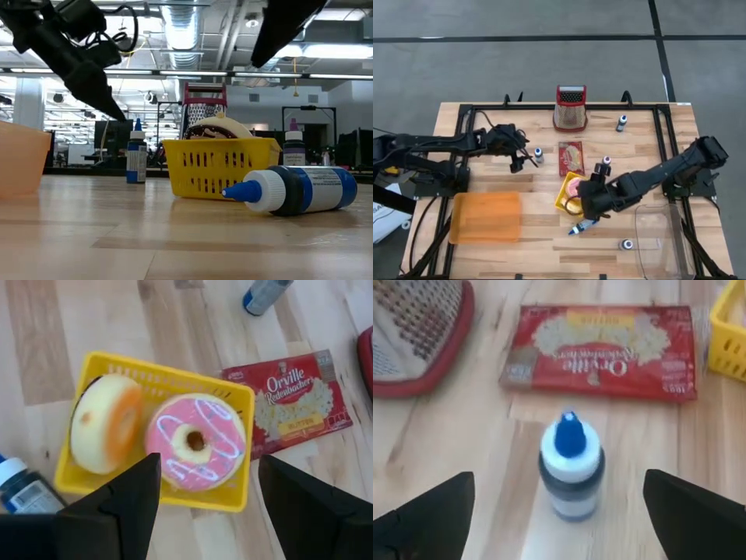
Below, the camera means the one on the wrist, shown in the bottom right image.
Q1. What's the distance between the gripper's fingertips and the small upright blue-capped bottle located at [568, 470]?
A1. ~0.029 m

